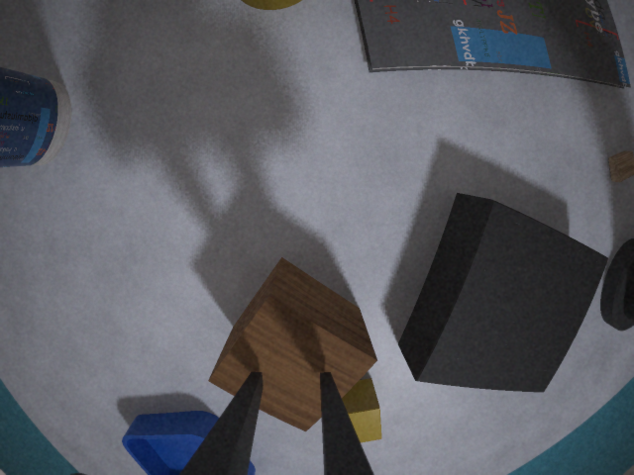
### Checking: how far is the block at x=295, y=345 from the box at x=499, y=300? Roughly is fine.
Roughly 111 millimetres

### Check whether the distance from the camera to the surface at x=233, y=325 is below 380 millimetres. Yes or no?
Yes

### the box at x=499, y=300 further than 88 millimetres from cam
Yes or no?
Yes

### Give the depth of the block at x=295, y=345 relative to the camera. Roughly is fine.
Roughly 134 millimetres

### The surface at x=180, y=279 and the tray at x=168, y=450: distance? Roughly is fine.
Roughly 181 millimetres

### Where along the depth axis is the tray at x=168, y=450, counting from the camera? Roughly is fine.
Roughly 220 millimetres

